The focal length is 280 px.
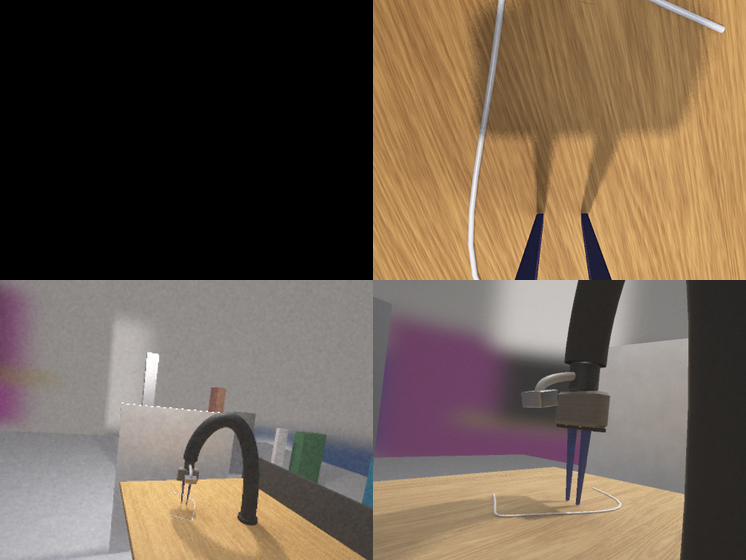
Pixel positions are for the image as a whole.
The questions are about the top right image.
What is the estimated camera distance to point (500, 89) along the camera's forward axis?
0.479 ft

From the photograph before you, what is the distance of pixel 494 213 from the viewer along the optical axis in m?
0.163

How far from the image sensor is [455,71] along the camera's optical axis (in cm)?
14.3

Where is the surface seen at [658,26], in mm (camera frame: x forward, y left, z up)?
(139, -50, 57)

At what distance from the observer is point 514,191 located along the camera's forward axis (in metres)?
0.160

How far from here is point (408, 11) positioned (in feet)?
0.447

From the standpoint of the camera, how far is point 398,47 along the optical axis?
0.140 meters

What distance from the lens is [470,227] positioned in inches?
6.37

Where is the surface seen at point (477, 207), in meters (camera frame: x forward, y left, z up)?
(0.162, 0.048, -0.040)

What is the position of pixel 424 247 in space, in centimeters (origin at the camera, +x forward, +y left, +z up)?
(16.8, 8.2, -6.6)

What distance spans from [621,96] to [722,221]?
0.325 feet

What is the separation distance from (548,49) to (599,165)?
2.72 inches

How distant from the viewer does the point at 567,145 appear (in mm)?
154

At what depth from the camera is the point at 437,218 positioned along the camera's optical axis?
0.164 m
